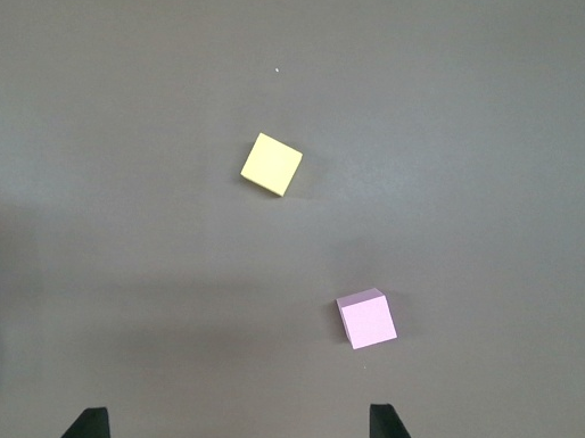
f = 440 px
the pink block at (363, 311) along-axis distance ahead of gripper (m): 0.41
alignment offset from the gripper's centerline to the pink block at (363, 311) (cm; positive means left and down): -14, 7
